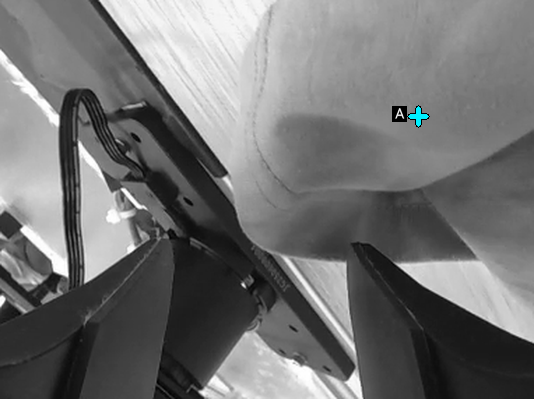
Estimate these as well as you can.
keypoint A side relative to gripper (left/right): right
